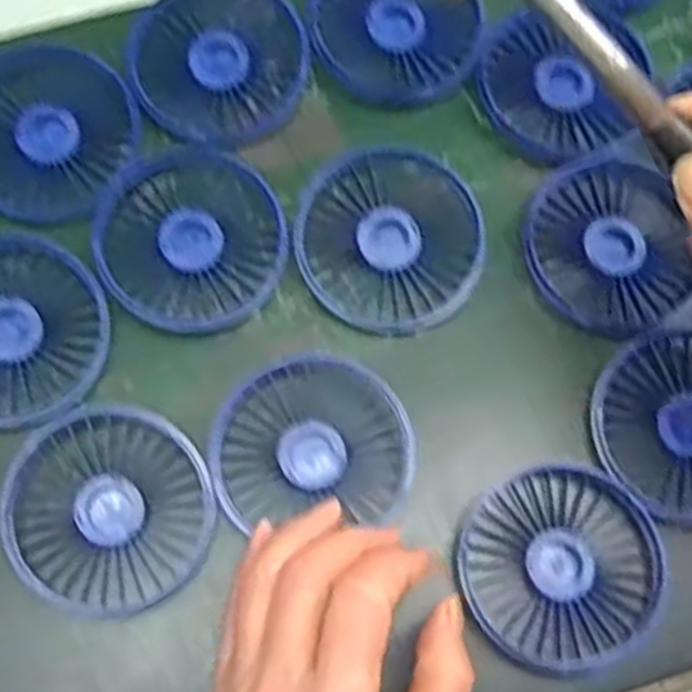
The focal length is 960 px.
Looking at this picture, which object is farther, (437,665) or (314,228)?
(314,228)

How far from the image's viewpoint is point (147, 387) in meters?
0.437

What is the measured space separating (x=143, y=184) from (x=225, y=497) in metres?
0.156

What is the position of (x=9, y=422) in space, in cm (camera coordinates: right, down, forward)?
(-15.0, 3.4, 42.2)

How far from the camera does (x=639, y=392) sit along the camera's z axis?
45.0cm

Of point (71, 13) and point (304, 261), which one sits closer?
point (304, 261)

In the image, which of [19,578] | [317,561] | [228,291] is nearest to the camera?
[317,561]

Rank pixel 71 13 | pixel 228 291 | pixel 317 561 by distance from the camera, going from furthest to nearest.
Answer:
pixel 71 13 > pixel 228 291 > pixel 317 561

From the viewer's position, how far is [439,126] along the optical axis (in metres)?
0.497

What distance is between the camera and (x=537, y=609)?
417 millimetres

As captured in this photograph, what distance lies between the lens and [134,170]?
18.29 inches

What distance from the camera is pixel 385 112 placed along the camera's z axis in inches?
19.44

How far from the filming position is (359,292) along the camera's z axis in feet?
1.508

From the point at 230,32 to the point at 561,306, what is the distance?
0.213m

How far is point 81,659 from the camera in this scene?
398 mm

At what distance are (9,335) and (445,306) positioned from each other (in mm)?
200

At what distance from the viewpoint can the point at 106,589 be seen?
0.407 meters

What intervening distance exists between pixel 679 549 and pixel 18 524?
289 mm

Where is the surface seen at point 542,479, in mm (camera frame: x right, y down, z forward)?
(87, 60, 434)

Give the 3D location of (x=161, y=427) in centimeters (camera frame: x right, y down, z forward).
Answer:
(-8.1, 3.6, 41.9)

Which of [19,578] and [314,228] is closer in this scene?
[19,578]

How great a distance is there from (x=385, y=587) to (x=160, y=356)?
0.535 feet

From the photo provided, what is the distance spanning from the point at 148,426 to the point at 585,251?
22.2 cm
